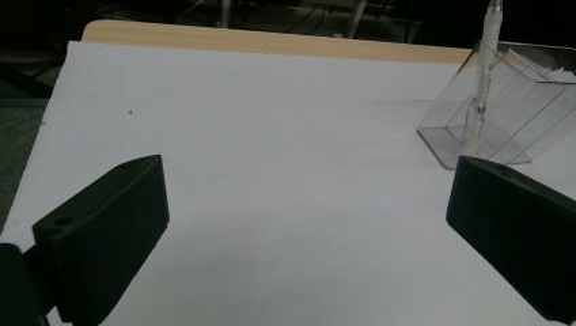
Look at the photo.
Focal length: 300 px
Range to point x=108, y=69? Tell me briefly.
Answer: 276 mm, roughly.
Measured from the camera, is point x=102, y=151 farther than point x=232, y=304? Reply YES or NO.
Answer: YES
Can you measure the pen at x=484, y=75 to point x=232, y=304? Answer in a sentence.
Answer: The distance is about 258 mm.
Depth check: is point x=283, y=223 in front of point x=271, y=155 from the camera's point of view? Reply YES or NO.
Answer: YES
